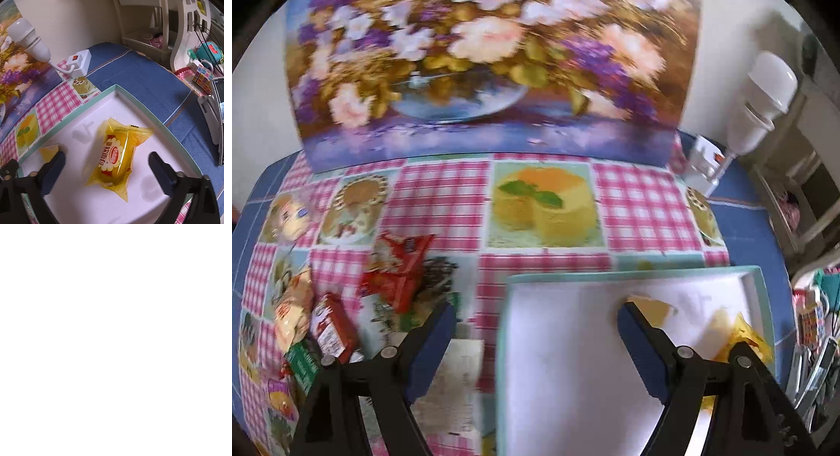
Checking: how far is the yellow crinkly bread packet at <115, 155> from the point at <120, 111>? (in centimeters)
10.0 cm.
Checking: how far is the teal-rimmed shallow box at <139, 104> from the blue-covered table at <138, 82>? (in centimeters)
8.3 cm.
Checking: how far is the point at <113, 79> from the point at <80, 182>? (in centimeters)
23.4 cm.
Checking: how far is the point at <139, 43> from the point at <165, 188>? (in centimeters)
42.4 cm.
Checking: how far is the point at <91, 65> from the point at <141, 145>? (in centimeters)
27.0 cm.
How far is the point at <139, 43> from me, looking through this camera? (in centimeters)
33.2 cm.
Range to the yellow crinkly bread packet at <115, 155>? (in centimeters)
11.5 cm.
